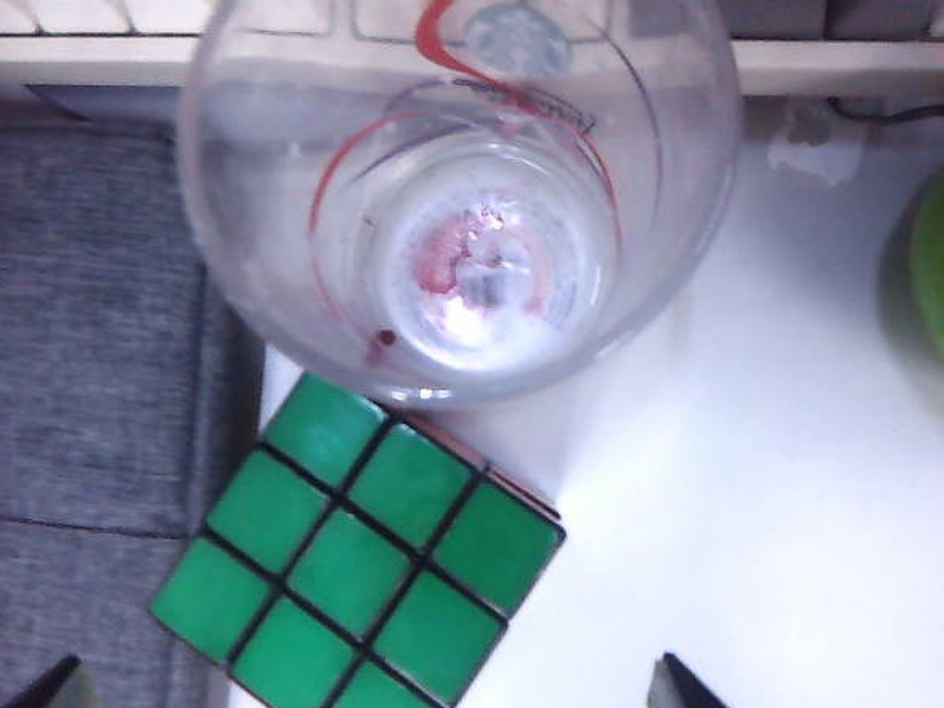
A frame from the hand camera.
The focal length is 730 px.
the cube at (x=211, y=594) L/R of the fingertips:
left
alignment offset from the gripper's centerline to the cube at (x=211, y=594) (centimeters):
left: 4, then down: 5
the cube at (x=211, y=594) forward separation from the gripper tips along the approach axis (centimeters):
5
